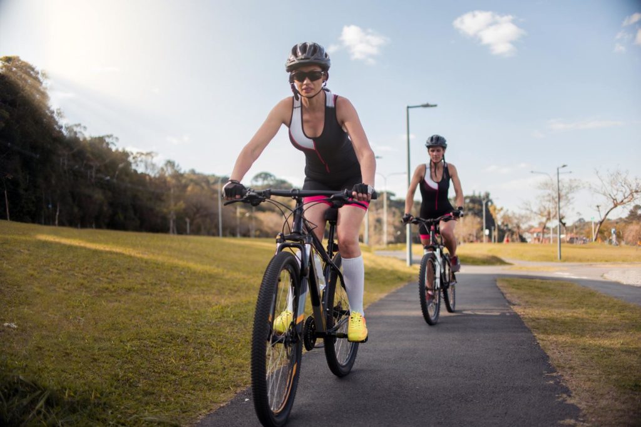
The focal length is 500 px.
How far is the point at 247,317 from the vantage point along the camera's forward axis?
6379mm

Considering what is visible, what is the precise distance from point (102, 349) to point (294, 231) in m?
1.94

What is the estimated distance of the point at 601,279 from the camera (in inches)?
186

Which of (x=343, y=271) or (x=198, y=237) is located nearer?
(x=343, y=271)

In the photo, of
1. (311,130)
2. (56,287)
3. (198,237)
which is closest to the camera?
(311,130)

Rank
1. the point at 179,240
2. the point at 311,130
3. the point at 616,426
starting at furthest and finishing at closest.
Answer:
the point at 179,240 > the point at 311,130 > the point at 616,426

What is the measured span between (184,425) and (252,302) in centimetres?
479

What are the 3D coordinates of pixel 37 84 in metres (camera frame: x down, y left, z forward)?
(-1.08, 2.36, 4.19)

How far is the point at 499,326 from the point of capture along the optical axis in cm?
587

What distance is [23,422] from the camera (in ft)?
8.39

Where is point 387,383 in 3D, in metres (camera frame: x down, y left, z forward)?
(1.28, -0.50, 3.76)

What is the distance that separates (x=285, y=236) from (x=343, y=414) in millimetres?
1170

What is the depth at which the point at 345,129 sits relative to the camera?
3928 millimetres

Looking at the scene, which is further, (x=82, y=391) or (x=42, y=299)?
(x=42, y=299)

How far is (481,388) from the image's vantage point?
140 inches

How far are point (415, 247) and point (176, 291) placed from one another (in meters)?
40.3

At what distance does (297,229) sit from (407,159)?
17595 millimetres

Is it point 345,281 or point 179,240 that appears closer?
point 345,281

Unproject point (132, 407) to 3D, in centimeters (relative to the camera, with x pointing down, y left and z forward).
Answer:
(119, 116, 308)

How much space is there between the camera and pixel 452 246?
724 centimetres

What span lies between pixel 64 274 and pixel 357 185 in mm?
3669

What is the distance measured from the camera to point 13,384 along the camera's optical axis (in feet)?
9.18

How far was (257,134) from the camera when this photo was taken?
12.4ft
